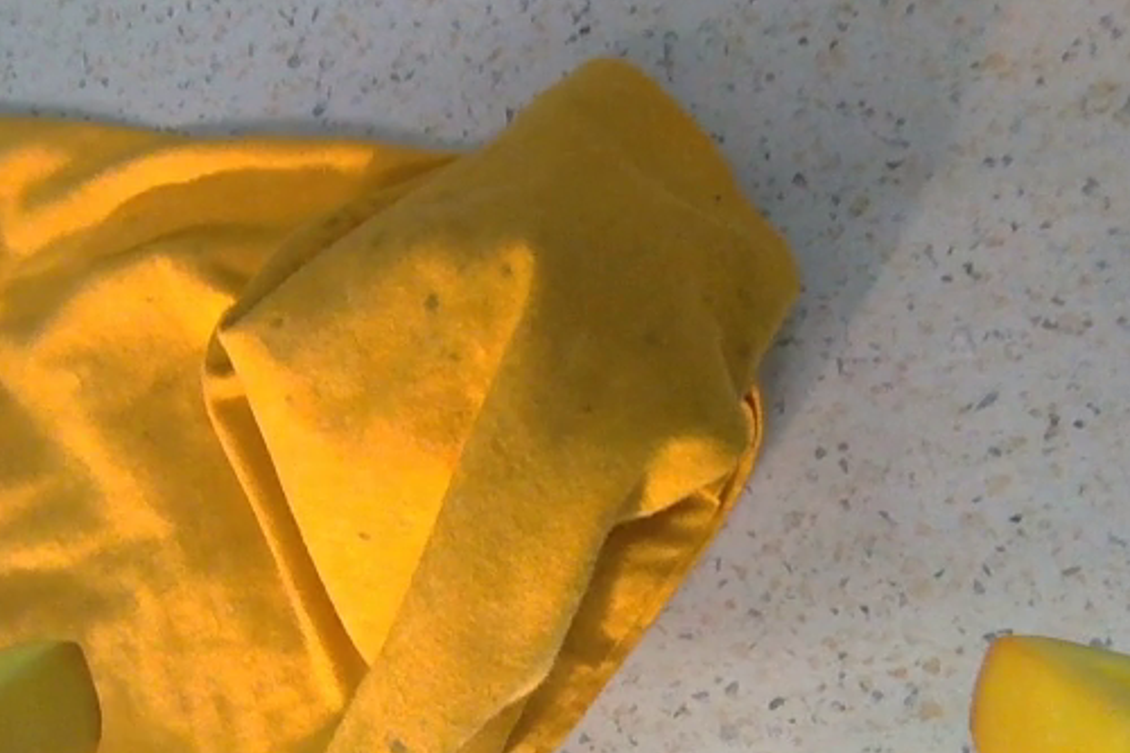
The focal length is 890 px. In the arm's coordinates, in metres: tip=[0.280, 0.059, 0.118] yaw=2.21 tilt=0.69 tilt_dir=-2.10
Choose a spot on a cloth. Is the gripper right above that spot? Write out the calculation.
Cloth: at (351, 437)
Where the gripper would land: (677, 592)
Error right in the image ≈ -0.055 m
Error up in the image ≈ 0.031 m
Image right, in the arm's axes = (cos(yaw), sin(yaw)) = (cos(2.21), sin(2.21)) = (-0.597, 0.803)
Image up, in the arm's axes = (-sin(yaw), cos(yaw)) = (-0.803, -0.597)
Move = error right · image right + error up · image up = -0.055 · (-0.597, 0.803) + 0.031 · (-0.803, -0.597) = (0.008, -0.063) m
Target = tip + move = (0.280, 0.059) + (0.008, -0.063) = (0.288, -0.004) m
Length of the move = √(0.008² + (-0.063)²) = 0.064 m
Lined up (within 0.02 m)? 0.064 ≥ 0.02, so no
